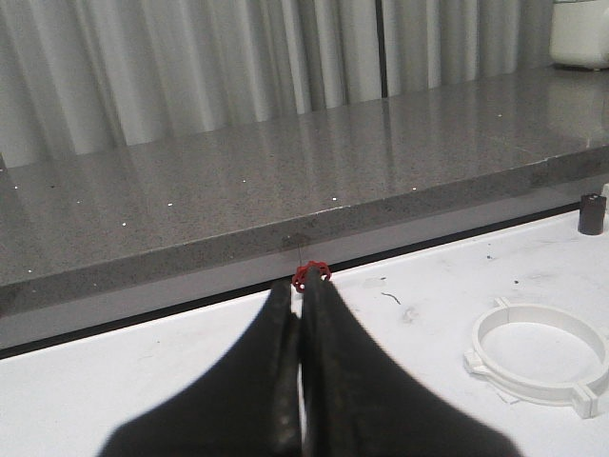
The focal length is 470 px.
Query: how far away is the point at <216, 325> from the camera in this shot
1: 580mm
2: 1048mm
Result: 1
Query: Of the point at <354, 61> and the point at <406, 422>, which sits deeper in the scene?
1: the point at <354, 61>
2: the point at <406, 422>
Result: 1
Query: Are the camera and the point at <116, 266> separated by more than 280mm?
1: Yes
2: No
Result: 1
